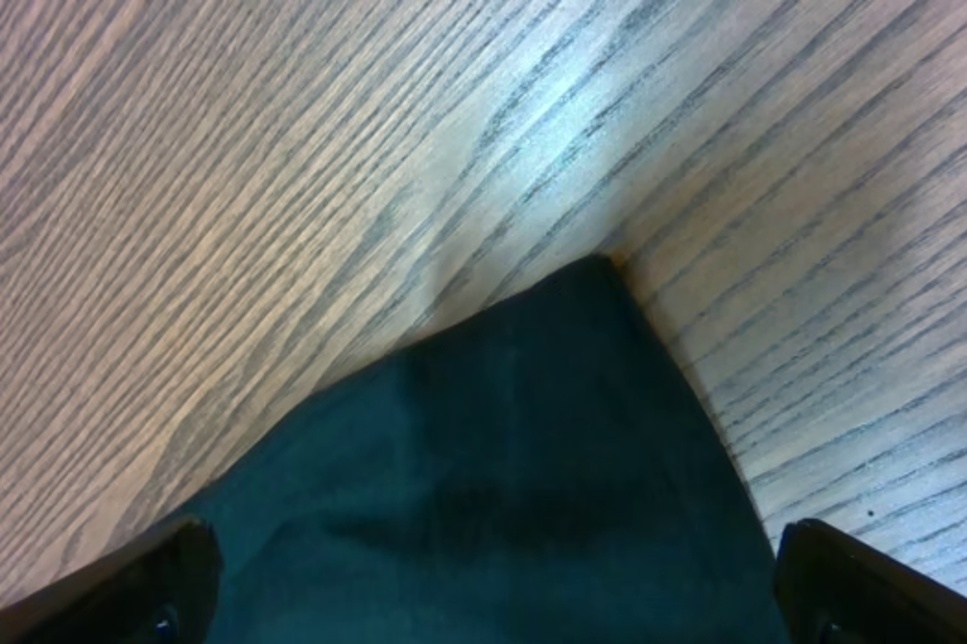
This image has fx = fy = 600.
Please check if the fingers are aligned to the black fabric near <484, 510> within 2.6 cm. no
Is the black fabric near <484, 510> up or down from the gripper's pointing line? It's down.
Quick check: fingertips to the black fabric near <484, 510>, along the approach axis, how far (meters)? The black fabric near <484, 510>: 0.07 m.
